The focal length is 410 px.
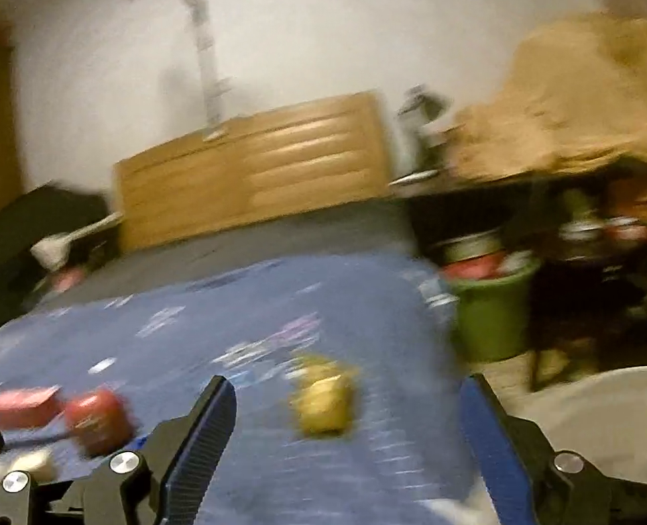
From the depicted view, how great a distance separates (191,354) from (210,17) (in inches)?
77.14

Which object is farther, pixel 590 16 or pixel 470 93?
pixel 470 93

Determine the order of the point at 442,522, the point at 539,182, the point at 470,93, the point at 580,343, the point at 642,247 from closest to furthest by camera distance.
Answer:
the point at 442,522 < the point at 642,247 < the point at 580,343 < the point at 539,182 < the point at 470,93

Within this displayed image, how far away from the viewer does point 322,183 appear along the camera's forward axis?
188.0cm

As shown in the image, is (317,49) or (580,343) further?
(317,49)

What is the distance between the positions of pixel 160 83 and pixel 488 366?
207.0cm

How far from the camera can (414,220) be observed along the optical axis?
1.344 meters

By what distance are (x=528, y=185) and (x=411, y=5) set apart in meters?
1.182

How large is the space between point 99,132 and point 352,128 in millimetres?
1483

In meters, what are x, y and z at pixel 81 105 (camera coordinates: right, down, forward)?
(-1.484, -0.959, 2.037)

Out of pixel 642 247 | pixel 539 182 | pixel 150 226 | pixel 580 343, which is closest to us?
pixel 642 247

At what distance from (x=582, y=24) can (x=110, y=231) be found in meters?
2.423

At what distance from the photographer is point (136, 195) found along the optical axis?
206.3 centimetres

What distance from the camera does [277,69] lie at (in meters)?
1.858

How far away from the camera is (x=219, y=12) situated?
181.3cm

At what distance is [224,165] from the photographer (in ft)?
6.407

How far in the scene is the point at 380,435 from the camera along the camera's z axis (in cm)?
28.2

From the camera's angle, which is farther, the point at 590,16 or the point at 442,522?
the point at 590,16

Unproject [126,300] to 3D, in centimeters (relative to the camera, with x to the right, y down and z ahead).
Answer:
(-56.2, 10.3, 106.7)

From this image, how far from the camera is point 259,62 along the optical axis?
1859mm

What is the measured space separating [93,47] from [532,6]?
2.454m

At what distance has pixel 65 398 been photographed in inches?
19.18

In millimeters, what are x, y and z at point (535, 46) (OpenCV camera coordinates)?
(885, -939, 1394)
